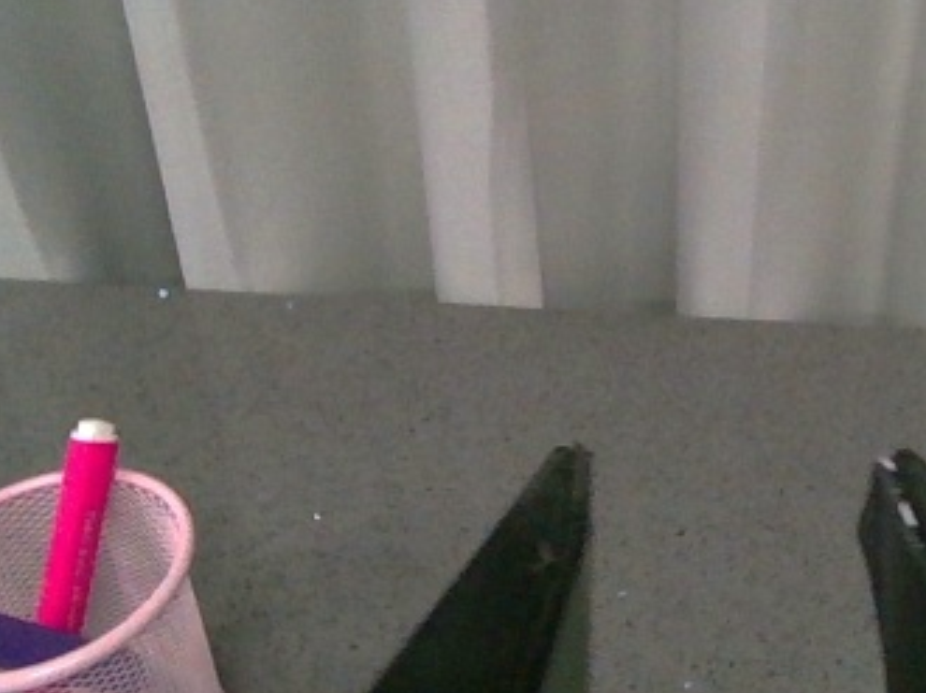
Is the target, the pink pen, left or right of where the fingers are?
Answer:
Left.
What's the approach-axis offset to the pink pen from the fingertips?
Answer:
Approx. 188 mm.
